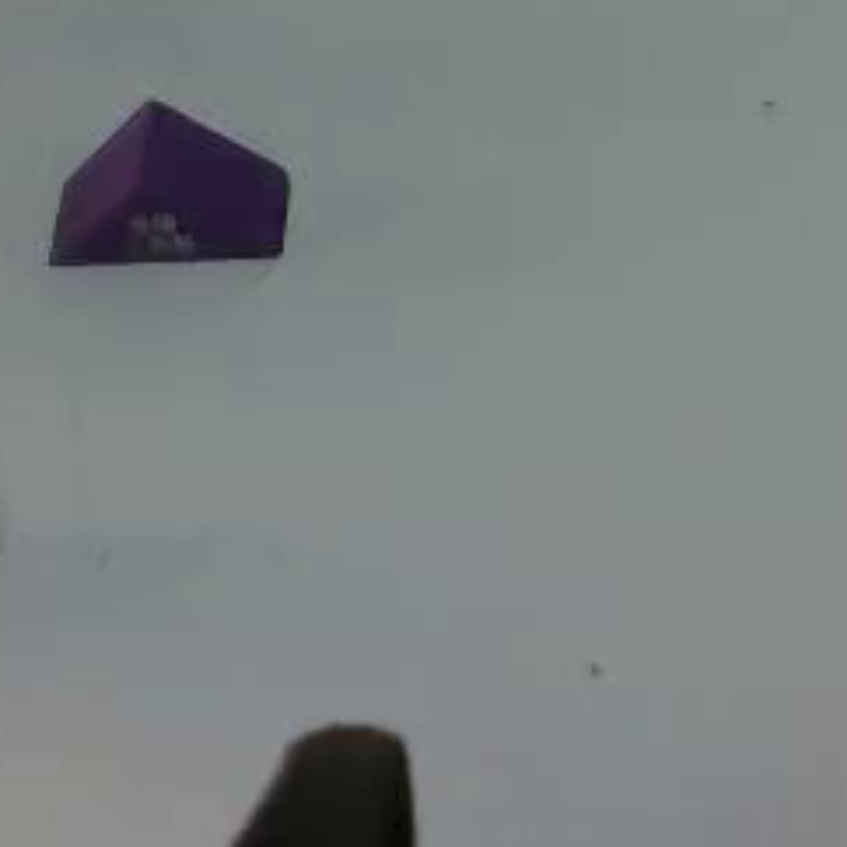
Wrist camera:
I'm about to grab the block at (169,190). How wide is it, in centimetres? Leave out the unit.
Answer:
4
